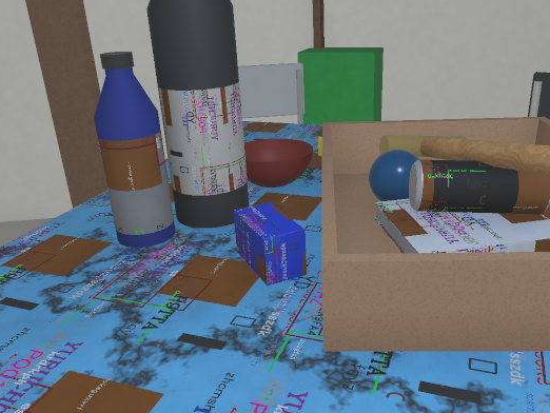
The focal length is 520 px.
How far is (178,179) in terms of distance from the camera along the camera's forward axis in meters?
0.584

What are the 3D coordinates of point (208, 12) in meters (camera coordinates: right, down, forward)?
(-0.065, -0.189, 0.513)

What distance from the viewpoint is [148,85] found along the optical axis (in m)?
2.839

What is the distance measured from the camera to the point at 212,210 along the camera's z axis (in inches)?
23.08

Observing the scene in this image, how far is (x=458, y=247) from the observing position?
18.51 inches

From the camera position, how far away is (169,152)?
0.583 metres

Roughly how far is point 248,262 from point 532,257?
26.0cm

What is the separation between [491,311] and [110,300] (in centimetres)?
31.5

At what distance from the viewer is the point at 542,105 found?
191.0cm

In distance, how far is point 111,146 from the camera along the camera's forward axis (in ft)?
1.699

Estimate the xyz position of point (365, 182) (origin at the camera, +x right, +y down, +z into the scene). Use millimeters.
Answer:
(121, -32, 696)

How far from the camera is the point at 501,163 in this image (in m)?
0.487

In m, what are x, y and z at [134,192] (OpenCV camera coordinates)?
(-0.143, -0.014, 0.534)

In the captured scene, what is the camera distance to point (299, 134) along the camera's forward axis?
959 millimetres
